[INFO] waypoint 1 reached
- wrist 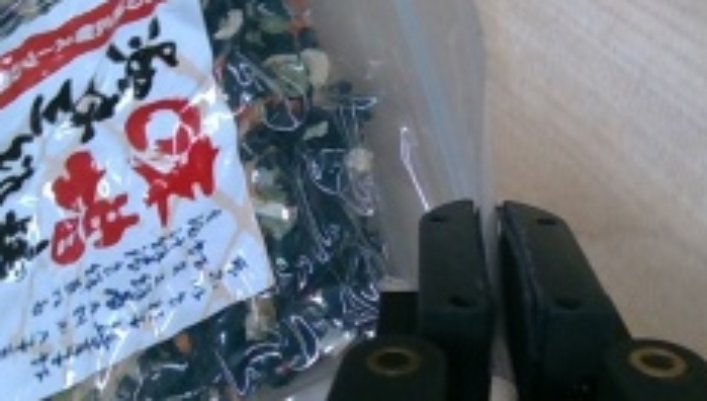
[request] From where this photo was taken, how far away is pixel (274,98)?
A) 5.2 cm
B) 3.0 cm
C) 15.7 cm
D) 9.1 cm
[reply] C)
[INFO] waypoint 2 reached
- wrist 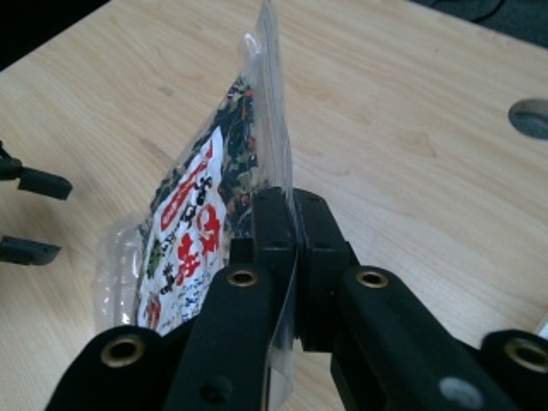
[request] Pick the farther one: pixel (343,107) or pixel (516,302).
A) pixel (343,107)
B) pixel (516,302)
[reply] A)
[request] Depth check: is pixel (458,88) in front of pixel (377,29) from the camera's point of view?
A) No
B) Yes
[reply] B)
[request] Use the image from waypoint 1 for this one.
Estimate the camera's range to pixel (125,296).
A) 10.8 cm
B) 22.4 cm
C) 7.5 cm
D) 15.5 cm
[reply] D)
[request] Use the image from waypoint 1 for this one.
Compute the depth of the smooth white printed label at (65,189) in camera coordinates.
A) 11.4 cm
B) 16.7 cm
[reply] B)
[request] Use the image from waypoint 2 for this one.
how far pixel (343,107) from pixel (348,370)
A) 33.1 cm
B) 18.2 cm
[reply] A)
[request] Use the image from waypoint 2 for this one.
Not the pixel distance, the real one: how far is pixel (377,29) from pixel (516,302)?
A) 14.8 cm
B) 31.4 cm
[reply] B)
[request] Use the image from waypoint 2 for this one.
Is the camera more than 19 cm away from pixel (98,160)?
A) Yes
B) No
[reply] A)
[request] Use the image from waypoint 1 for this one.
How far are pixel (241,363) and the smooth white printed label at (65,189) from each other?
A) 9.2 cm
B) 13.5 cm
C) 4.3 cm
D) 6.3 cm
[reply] D)
